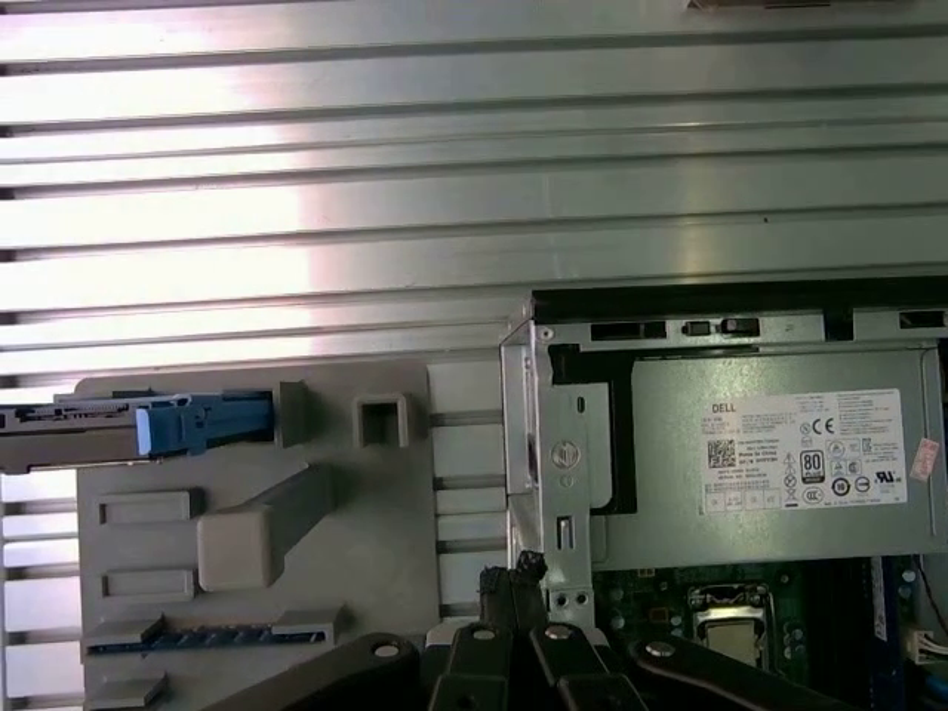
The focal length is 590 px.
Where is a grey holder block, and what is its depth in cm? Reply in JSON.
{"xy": [245, 541], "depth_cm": 22.1}
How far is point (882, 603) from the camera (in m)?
0.33
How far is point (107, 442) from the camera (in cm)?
21.1
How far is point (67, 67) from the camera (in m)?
0.37
